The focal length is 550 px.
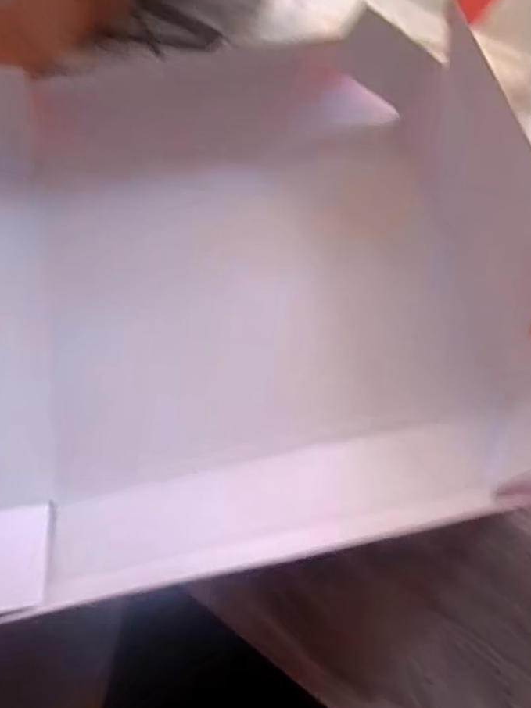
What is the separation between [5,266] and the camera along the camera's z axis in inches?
19.20

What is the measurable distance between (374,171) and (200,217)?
178 mm

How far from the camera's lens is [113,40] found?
0.611m

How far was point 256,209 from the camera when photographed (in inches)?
21.39

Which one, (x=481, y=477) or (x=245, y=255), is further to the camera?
(x=245, y=255)

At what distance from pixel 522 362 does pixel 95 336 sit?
14.09 inches

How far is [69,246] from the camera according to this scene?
51.2cm

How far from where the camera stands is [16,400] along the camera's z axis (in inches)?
17.77

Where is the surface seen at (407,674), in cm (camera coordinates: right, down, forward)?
(9.8, 21.9, 36.4)

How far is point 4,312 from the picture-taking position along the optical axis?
47.4 cm

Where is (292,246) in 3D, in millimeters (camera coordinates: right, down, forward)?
(28, -103, 533)

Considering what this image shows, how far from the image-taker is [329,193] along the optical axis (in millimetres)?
546

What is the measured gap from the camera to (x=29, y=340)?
0.472 meters

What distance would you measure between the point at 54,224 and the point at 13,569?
0.300m

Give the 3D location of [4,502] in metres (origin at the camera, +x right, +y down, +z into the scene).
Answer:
(-0.192, 0.111, 0.415)

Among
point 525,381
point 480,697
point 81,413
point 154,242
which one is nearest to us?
point 480,697

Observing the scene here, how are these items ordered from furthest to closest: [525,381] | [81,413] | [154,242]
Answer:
[154,242] > [81,413] > [525,381]

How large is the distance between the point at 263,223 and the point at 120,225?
0.134 m

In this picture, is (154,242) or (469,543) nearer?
(469,543)

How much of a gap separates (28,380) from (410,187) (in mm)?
387

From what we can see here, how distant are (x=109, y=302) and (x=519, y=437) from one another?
36.4cm

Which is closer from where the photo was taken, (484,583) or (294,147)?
(484,583)

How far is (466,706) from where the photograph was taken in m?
0.351
